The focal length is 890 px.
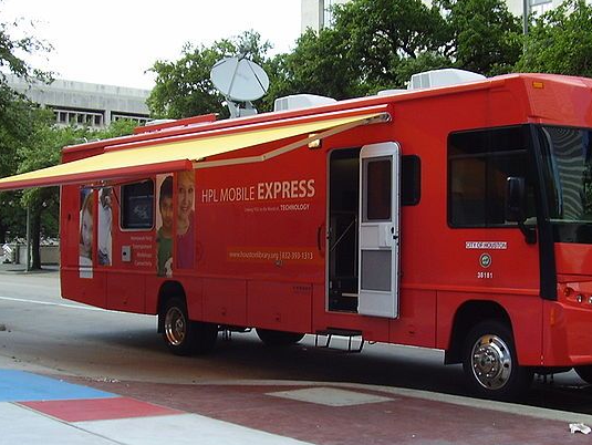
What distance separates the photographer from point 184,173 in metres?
14.3

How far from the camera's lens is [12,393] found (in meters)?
9.45

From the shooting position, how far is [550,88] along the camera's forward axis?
9.52 meters

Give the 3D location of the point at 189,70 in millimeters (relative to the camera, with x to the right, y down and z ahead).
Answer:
(-5108, -7319, 42913)

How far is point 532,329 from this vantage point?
9.16 meters

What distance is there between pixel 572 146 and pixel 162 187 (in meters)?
7.41

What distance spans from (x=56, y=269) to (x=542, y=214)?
4956cm

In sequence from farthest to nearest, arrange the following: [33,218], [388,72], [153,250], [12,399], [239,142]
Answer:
[33,218], [388,72], [153,250], [239,142], [12,399]

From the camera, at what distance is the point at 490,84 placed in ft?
31.9

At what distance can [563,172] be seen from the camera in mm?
9365

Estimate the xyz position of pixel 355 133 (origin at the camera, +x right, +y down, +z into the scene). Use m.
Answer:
(0.76, -1.13, 11.24)

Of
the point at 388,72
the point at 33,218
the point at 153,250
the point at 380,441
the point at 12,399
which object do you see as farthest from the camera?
the point at 33,218

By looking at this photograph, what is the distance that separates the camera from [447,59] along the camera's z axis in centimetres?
3471

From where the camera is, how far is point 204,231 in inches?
539

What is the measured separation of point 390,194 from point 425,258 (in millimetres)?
996

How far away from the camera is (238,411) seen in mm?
9069

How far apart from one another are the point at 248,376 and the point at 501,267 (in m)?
4.28

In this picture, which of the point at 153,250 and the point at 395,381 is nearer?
the point at 395,381

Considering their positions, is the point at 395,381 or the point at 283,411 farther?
the point at 395,381

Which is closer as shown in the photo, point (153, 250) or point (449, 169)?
point (449, 169)

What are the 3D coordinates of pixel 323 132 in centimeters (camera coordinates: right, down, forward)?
(34, -110, 1085)

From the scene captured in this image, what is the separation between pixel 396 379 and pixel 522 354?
9.99 feet

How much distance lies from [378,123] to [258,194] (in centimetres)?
252
